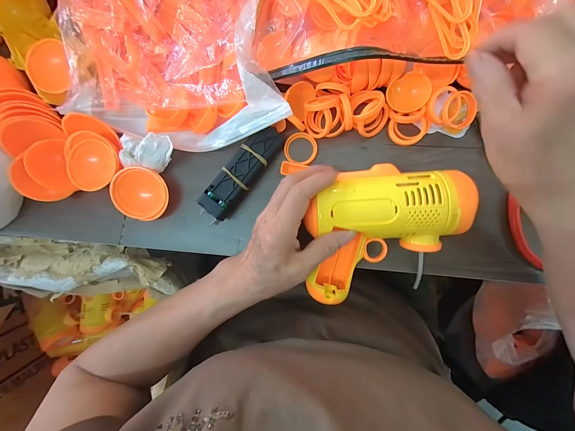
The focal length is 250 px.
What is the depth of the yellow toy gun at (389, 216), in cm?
22.6
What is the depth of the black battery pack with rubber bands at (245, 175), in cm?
26.2
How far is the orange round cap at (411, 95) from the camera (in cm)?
24.3
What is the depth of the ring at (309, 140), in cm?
26.5
